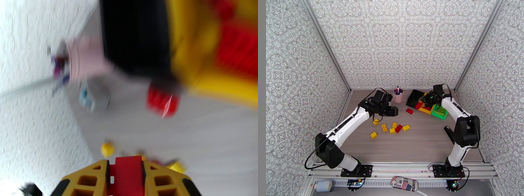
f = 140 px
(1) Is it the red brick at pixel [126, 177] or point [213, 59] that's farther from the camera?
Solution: point [213, 59]
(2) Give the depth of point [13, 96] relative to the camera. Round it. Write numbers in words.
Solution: twenty-two inches
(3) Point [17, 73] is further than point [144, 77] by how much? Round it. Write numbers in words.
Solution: ten inches
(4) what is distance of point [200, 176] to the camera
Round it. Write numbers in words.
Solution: eight inches
